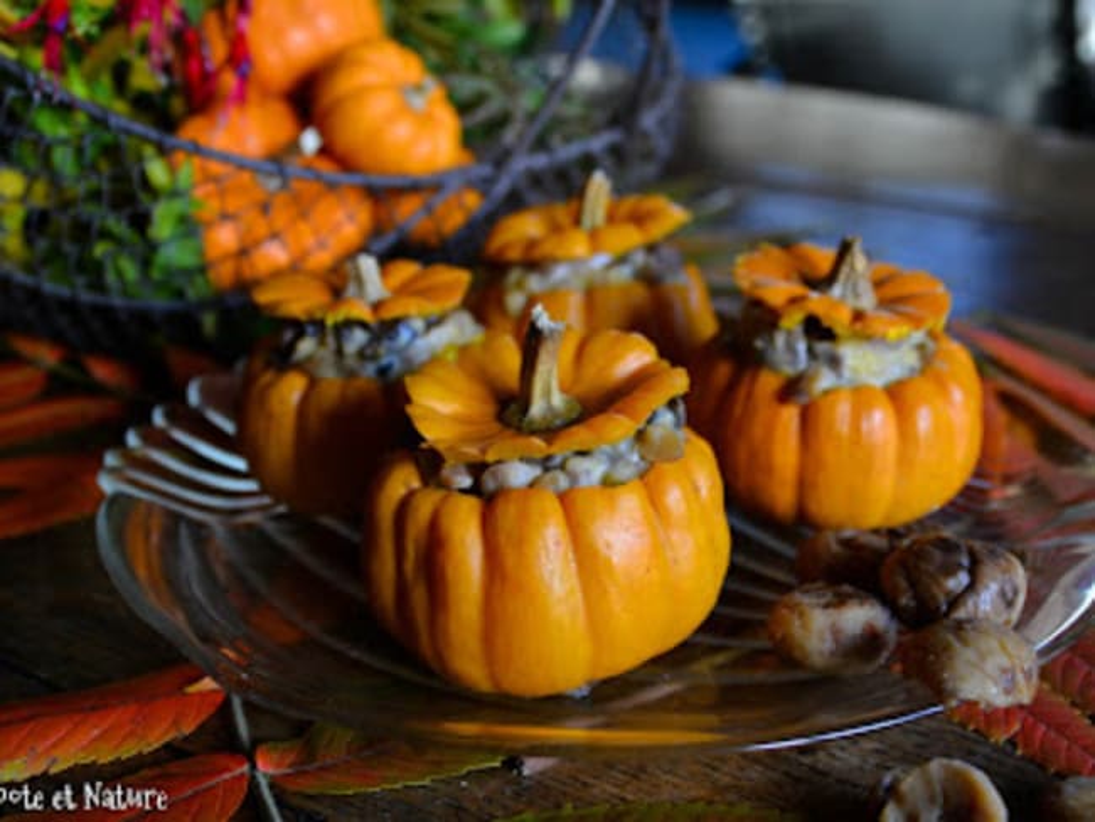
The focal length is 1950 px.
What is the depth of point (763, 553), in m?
0.486
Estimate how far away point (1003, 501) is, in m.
0.506
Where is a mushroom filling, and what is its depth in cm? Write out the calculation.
Pixel: (578, 462)
Edges: (435, 484), (683, 438)
Size in the image = sqrt((683 - 435)^2 + (484 - 438)^2) = 252 px
Actual size ≈ 5.4 cm
Depth = focal length * actual size / size in the image = 1950 * 5.4 / 252 = 41.8 cm
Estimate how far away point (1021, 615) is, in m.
0.429
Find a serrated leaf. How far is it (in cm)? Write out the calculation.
Pixel: (359, 762)
Edges: (255, 762), (501, 762)
Size in the image = 501 - 255 = 246 px
Actual size ≈ 5.2 cm
Depth = focal length * actual size / size in the image = 1950 * 5.2 / 246 = 41.2 cm
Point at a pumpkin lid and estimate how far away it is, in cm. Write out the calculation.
Pixel: (541, 393)
Edges: (410, 413), (686, 373)
Size in the image = sqrt((686 - 410)^2 + (413 - 373)^2) = 279 px
Actual size ≈ 6.2 cm
Depth = focal length * actual size / size in the image = 1950 * 6.2 / 279 = 43.3 cm
